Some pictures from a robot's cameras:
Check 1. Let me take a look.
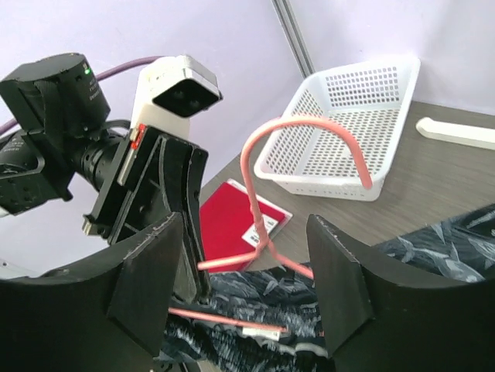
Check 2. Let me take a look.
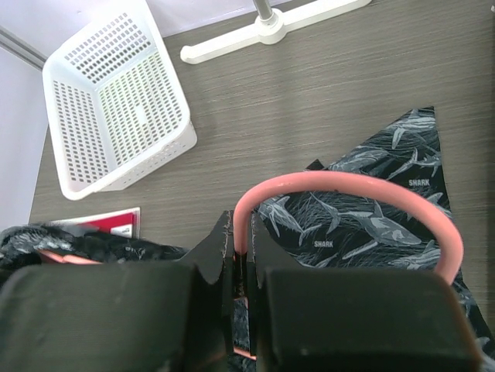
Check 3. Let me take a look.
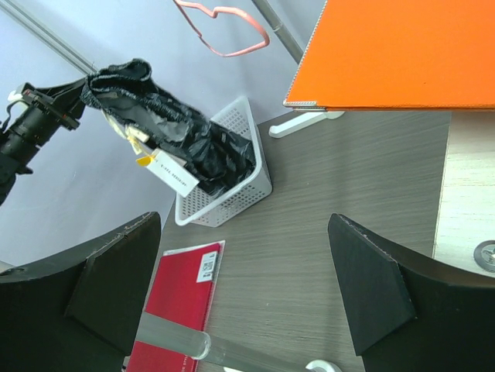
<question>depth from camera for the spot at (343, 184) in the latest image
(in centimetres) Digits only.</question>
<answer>60.1</answer>
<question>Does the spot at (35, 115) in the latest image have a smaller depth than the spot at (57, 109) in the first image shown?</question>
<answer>No.</answer>
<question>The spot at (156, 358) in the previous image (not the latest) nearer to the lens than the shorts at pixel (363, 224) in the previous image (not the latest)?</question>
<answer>Yes.</answer>
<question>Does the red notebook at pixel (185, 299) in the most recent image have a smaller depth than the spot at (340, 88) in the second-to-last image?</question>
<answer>No.</answer>
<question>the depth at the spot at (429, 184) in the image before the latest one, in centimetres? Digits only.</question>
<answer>40.8</answer>
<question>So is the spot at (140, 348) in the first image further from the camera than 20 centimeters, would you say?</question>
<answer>No.</answer>
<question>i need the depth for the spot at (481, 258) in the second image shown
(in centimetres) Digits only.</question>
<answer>37.3</answer>
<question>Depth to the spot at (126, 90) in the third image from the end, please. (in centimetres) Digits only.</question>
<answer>69.1</answer>
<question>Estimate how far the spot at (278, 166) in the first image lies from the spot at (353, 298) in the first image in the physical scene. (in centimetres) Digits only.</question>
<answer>58.8</answer>
